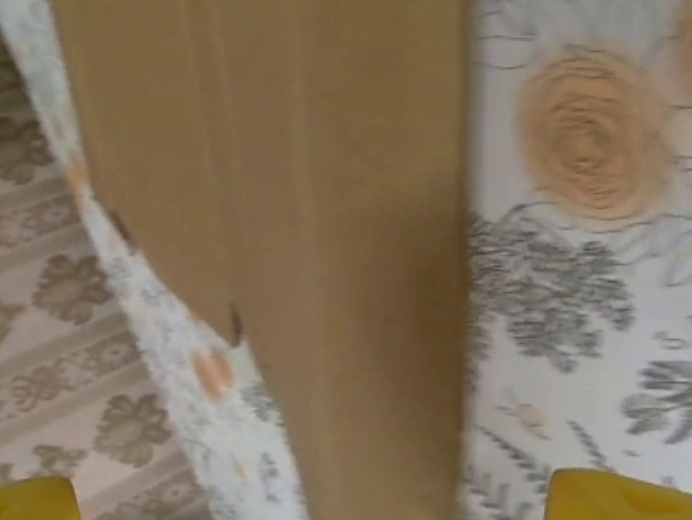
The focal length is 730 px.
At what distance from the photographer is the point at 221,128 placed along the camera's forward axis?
30.2 centimetres

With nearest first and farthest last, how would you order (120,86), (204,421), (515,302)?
(515,302) < (120,86) < (204,421)

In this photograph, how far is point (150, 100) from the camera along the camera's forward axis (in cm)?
36.1

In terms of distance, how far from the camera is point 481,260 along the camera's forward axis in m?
0.214

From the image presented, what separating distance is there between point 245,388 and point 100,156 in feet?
0.595

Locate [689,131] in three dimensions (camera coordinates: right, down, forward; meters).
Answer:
(0.068, -0.026, 0.148)

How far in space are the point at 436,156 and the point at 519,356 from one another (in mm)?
63

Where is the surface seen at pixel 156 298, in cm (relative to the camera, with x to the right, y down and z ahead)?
(-13.3, 2.7, 50.7)

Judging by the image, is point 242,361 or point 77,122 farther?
point 77,122

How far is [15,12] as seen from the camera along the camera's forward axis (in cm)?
54.3

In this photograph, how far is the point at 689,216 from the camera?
155 millimetres

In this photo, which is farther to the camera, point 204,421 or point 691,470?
point 204,421

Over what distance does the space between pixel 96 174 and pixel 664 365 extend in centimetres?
41.7

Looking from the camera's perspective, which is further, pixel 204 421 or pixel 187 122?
pixel 204 421

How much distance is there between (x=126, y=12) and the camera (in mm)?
347

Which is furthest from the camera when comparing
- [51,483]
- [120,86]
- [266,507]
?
[266,507]

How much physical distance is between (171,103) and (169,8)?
5.2 centimetres

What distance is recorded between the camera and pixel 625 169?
0.163 metres

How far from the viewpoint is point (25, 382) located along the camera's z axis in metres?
0.631

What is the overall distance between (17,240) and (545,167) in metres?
0.584

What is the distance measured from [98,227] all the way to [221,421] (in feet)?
0.625

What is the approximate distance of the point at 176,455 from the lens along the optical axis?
67.8 cm

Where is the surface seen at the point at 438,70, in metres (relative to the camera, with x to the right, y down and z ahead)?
(0.024, -0.051, 0.194)
